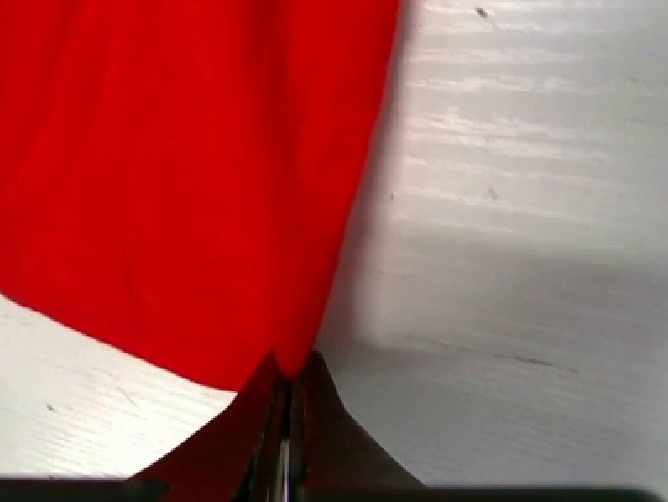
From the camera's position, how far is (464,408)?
136mm

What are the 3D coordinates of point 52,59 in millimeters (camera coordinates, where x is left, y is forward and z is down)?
(59, 139, -40)

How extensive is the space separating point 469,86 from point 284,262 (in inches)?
1.95

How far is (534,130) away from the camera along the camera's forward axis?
10.8 cm

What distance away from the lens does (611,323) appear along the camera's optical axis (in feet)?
0.38

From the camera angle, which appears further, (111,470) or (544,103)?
(111,470)

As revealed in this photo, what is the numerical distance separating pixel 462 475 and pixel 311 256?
0.06m

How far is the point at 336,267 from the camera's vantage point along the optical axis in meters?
0.13

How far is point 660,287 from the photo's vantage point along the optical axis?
0.11m

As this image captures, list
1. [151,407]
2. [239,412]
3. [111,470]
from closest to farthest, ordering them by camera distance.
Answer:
[239,412], [151,407], [111,470]

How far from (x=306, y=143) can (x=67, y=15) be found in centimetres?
5.6

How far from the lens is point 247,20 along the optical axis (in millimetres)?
116

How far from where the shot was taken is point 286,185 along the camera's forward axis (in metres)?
0.13

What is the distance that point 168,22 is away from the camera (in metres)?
0.12

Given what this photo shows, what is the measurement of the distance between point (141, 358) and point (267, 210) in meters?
0.06

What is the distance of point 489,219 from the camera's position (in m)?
0.12

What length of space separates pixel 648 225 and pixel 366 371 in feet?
0.21

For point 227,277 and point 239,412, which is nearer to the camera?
point 239,412

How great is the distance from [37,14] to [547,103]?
10.3 centimetres

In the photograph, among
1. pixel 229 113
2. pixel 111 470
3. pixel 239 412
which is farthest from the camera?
pixel 111 470

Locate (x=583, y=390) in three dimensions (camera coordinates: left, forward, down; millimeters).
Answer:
(-47, 123, 26)

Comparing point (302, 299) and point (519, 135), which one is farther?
point (302, 299)

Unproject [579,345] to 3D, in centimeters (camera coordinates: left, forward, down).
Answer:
(-4.5, 11.9, 1.7)
